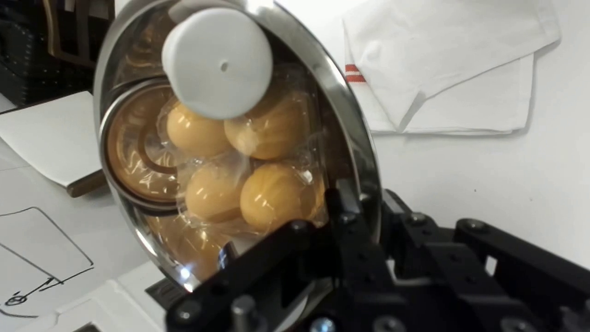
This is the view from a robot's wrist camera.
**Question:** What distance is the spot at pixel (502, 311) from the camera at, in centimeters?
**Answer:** 7.6 cm

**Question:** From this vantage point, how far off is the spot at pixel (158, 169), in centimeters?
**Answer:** 23.7 cm

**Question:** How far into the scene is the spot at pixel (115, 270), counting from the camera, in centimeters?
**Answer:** 75.0 cm

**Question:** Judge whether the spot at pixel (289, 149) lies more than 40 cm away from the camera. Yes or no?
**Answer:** no

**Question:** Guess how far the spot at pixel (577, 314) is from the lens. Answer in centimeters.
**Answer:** 9.2 cm

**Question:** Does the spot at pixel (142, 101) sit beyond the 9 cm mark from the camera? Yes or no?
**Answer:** yes

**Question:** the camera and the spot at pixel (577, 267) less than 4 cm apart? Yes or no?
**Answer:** no

